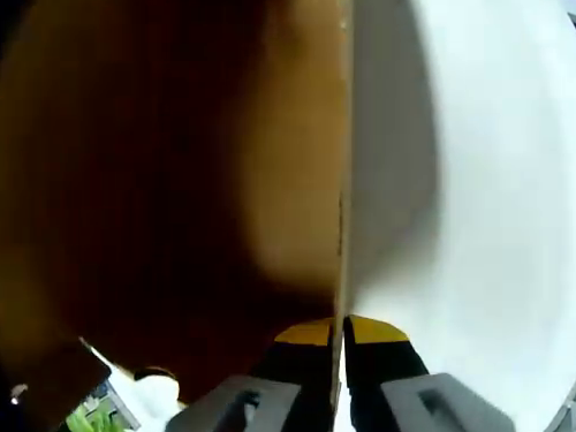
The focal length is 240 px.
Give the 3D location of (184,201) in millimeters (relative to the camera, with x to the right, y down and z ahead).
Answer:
(-70, -9, 153)

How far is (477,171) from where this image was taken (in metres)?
0.10

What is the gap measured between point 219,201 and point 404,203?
4.24 inches

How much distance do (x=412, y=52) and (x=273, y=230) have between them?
13.4cm

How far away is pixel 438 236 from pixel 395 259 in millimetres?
27

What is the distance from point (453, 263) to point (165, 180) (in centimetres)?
18.9

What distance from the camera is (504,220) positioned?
0.310 feet

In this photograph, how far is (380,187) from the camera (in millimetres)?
123

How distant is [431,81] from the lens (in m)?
0.10

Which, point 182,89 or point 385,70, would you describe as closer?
point 385,70

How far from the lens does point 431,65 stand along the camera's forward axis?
0.10 m

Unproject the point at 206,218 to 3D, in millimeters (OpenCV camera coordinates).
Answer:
(-52, 2, 150)

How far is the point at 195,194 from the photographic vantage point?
150 mm

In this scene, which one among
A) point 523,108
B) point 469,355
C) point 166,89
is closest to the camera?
point 523,108

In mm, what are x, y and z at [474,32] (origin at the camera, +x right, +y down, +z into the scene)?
(107, -115, 83)

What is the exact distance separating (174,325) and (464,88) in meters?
0.22

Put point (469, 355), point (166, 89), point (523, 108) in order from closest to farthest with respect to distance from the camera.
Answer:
point (523, 108), point (469, 355), point (166, 89)

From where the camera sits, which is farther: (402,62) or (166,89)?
(166,89)

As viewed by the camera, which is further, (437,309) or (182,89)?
(182,89)

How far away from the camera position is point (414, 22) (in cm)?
9.9

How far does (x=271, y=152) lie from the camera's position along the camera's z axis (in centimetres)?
13.1

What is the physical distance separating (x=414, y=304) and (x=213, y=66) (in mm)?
194

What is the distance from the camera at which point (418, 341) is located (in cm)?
12.3
